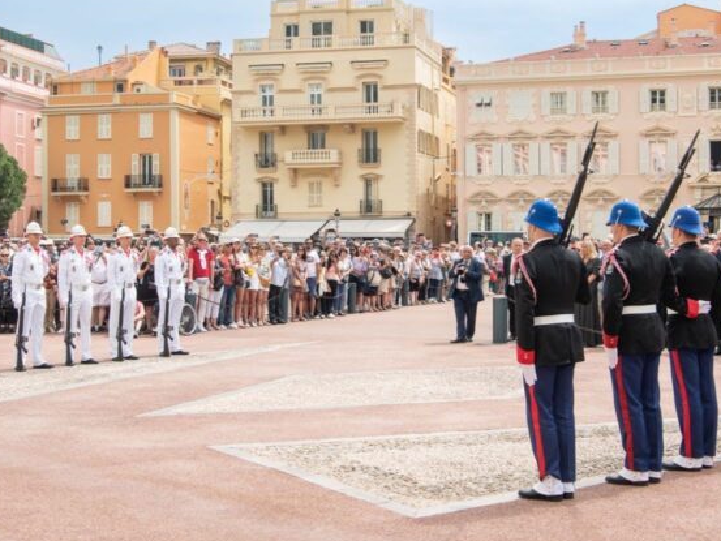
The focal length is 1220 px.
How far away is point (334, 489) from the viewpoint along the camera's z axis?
334 inches

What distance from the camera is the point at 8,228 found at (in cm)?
7420

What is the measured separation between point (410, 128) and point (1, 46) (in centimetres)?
2856

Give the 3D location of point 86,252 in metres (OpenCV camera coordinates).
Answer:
(-4.08, -0.28, 18.36)

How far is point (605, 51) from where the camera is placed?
67.4 m

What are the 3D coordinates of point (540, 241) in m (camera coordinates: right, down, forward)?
(1.25, -0.20, 8.44)

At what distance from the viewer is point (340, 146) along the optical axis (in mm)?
69738

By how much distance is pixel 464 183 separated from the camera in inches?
2611

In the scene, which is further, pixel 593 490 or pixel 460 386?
pixel 460 386

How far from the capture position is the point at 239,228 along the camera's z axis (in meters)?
69.8

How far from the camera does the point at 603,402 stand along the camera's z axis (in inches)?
512

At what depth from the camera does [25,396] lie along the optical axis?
1386cm

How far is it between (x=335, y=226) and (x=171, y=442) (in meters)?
57.3

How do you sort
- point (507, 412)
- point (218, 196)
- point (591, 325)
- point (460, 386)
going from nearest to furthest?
1. point (507, 412)
2. point (460, 386)
3. point (591, 325)
4. point (218, 196)

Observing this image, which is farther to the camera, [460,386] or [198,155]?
[198,155]

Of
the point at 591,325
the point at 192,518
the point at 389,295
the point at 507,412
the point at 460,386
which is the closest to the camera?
the point at 192,518

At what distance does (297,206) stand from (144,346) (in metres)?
48.6

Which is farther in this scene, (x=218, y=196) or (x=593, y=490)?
(x=218, y=196)

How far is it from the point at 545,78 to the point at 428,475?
5788 cm

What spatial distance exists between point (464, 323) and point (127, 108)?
5352 cm

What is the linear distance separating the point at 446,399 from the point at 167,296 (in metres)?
7.27

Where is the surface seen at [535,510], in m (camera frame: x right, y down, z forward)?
(1.12, 1.53, 7.83)

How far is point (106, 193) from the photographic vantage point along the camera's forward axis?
73.4 m
